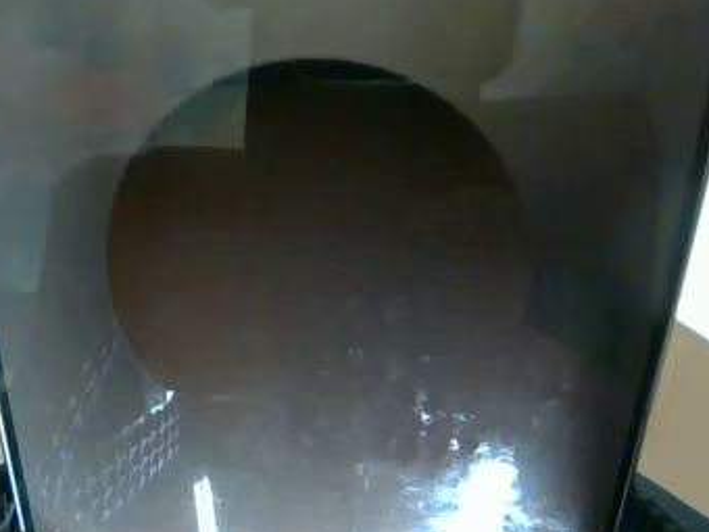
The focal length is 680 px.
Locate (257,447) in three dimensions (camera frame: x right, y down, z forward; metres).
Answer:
(-0.012, 0.023, 0.084)

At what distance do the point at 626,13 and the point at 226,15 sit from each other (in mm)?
39

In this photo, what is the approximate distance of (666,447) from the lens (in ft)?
2.776

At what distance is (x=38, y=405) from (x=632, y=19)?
7.9 cm

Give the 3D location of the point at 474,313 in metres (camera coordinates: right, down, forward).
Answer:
(0.013, 0.005, 0.078)

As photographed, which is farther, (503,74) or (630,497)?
(630,497)

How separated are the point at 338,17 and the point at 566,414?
0.173 feet

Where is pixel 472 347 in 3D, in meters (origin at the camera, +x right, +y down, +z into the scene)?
(0.013, 0.009, 0.079)

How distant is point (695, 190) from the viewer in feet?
0.241

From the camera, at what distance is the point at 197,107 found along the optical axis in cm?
6.9

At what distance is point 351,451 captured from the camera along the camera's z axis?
8.4 cm

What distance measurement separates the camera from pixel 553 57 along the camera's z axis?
0.068m

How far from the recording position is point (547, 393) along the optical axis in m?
0.082

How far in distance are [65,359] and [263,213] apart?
30 millimetres

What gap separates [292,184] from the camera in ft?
0.237

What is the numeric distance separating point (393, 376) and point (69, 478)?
44mm

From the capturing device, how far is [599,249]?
75 millimetres

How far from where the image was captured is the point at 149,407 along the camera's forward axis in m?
0.081

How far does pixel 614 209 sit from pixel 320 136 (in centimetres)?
3.2
